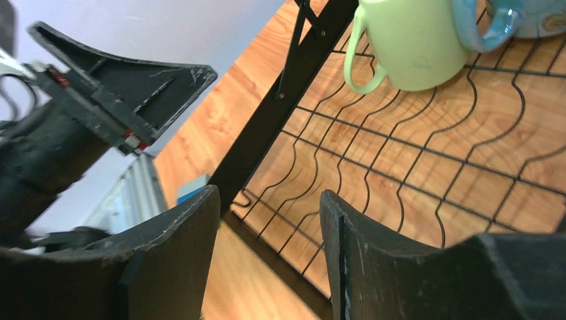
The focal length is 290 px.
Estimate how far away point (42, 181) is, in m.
0.209
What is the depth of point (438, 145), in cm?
25.7
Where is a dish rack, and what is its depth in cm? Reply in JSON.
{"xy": [441, 158], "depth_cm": 25.0}
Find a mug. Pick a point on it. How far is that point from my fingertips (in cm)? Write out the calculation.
Where the fingertips would meet: pixel (268, 193), depth ≈ 14.9 cm
Mug: pixel (421, 53), depth ≈ 24.5 cm
Ahead = object depth - fingertip depth = 24.5 - 14.9 = 9.6 cm
Right of the fingertips ≈ 12.8 cm
Down from the fingertips ≈ -10.8 cm
Total distance = √(ahead² + right² + down²) = √(9.6² + 12.8² + (-10.8)²) = 19.3 cm
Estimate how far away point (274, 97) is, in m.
0.348
